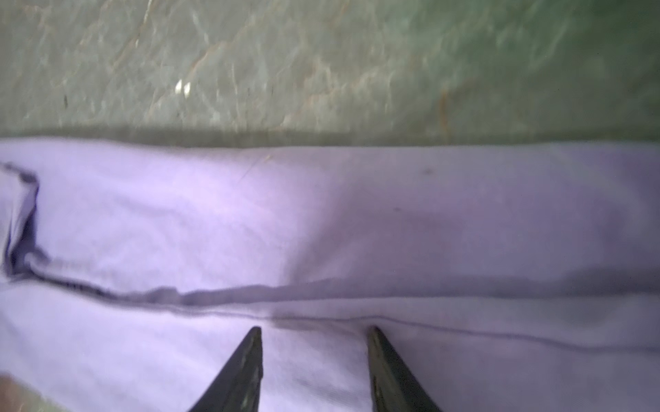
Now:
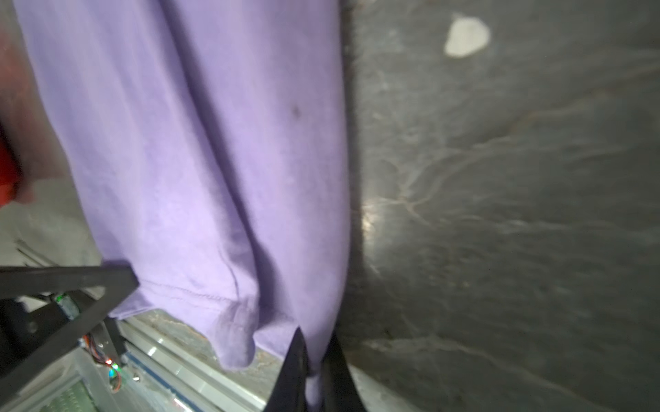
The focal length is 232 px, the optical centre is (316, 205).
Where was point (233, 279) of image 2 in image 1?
out of view
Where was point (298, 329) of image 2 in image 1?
out of view
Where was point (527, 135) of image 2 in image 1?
out of view
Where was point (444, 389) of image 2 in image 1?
out of view
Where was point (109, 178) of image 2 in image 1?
out of view
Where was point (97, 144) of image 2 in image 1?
out of view
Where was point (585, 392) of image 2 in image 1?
out of view
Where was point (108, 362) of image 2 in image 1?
out of view
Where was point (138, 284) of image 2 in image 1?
out of view
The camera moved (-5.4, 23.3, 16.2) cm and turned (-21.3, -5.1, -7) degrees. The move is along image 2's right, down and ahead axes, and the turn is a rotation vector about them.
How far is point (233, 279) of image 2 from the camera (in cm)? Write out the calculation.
In image 1: out of view, so can't triangulate
Depth by eye ≈ 9.5 cm
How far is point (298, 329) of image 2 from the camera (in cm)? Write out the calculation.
In image 1: out of view, so can't triangulate
Depth by eye ≈ 7.9 cm
